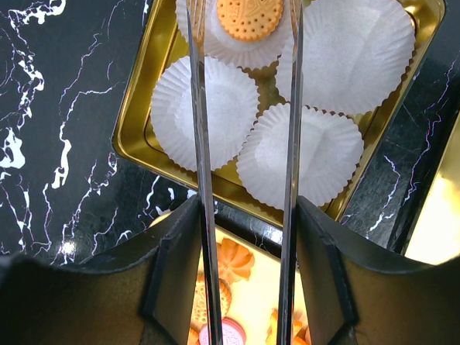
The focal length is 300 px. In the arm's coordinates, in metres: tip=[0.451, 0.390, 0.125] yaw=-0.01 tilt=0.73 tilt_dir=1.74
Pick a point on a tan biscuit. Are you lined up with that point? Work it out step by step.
Tan biscuit: pixel (250, 7)
Going straight down, the gripper lands at: (268, 167)
Gap right in the image ≈ -0.011 m
Gap up in the image ≈ 0.117 m
Image right, in the arm's axes = (cos(yaw), sin(yaw)) = (cos(-0.01), sin(-0.01)) = (1.000, -0.010)
Image up, in the arm's axes = (-sin(yaw), cos(yaw)) = (0.010, 1.000)
Move = gap right × image right + gap up × image up = -0.011 × (1.000, -0.010) + 0.117 × (0.010, 1.000) = (-0.010, 0.117) m
Goal = tip + move = (0.451, 0.390) + (-0.010, 0.117) = (0.441, 0.507) m
Distance to move = √((-0.010)² + 0.117²) = 0.117 m
Lined up (within 0.02 m)? 0.117 ≥ 0.02, so no
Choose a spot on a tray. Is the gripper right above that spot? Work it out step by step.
Tray: pixel (164, 46)
Going straight down, the gripper lands at: (268, 167)
Gap right in the image ≈ -0.078 m
Gap up in the image ≈ 0.094 m
Image right, in the arm's axes = (cos(yaw), sin(yaw)) = (cos(-0.01), sin(-0.01)) = (1.000, -0.010)
Image up, in the arm's axes = (-sin(yaw), cos(yaw)) = (0.010, 1.000)
Move = gap right × image right + gap up × image up = -0.078 × (1.000, -0.010) + 0.094 × (0.010, 1.000) = (-0.077, 0.095) m
Goal = tip + move = (0.451, 0.390) + (-0.077, 0.095) = (0.374, 0.485) m
Distance to move = √((-0.077)² + 0.095²) = 0.122 m
Lined up (within 0.02 m)? 0.122 ≥ 0.02, so no
